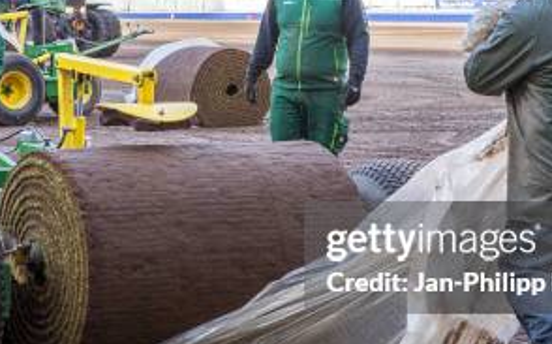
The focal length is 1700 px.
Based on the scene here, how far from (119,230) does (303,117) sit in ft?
10.1

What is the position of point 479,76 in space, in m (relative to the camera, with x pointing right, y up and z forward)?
(0.67, 0.32, 5.65)

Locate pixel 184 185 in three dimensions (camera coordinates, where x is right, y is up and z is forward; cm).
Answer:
(-36, -5, 671)

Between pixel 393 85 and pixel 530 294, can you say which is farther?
pixel 393 85

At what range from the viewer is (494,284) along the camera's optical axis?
19.6ft

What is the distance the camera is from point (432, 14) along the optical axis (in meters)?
45.4

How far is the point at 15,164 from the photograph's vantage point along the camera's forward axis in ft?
23.7

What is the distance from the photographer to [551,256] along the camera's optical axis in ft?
18.4

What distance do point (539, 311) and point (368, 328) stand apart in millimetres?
900

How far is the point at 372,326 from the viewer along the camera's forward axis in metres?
6.32

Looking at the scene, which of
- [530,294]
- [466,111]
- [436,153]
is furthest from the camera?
[466,111]

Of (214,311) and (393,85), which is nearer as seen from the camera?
(214,311)

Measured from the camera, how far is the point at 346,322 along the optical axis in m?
6.35

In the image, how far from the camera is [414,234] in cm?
612

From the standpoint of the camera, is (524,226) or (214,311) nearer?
(524,226)

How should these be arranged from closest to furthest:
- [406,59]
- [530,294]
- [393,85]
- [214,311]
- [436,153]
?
[530,294]
[214,311]
[436,153]
[393,85]
[406,59]

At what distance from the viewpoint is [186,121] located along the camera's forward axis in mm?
7194

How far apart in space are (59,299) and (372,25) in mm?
38886

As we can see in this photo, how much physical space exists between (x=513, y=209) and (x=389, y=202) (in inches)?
27.7

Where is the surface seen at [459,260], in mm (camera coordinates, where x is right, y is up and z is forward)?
(639, -308, 5975)

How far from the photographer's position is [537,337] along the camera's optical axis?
5.58 m

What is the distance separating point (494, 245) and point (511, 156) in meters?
0.33

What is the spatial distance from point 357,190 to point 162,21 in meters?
42.1
